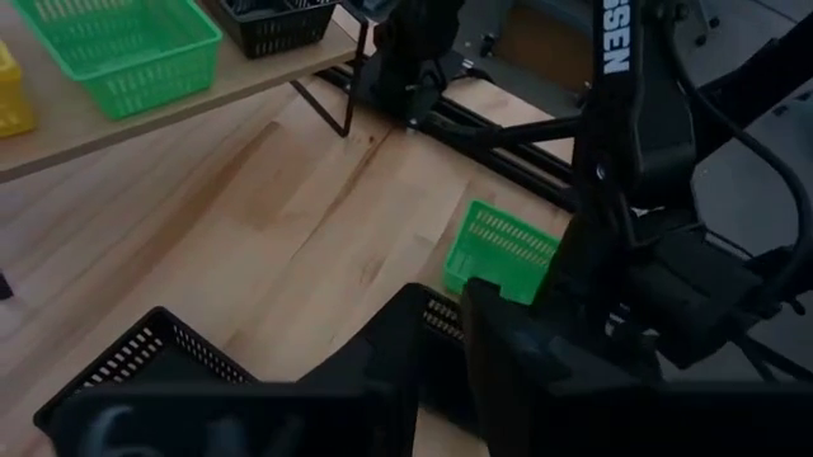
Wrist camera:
What two moves in the plane normal to the approach direction would put the TCP in line with the black basket at column 272, row 26? left 0.139 m; up 0.106 m
Estimate the distance between the camera and the black basket at column 272, row 26. about 0.379 m
